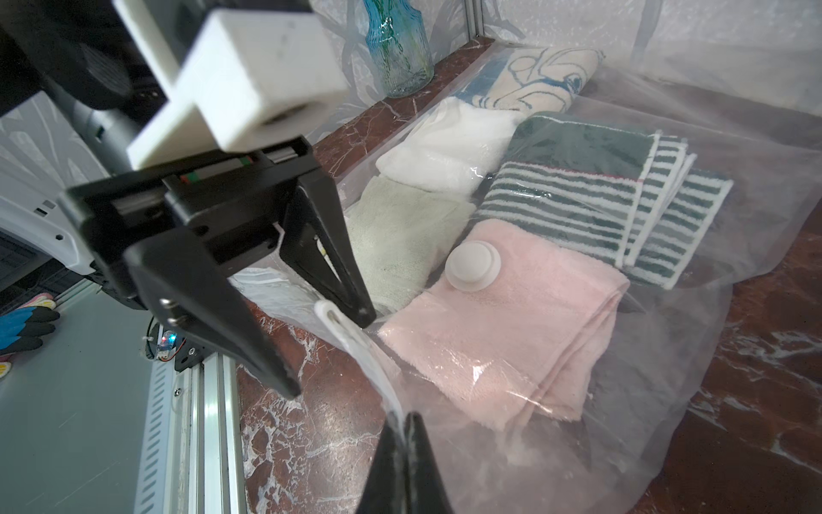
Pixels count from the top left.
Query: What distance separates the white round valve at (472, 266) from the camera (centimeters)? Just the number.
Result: 27.3
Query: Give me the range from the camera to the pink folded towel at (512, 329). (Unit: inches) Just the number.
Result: 9.1
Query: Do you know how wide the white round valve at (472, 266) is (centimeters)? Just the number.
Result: 5.2
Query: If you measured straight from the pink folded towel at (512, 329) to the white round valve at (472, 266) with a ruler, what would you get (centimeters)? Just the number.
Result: 6.6
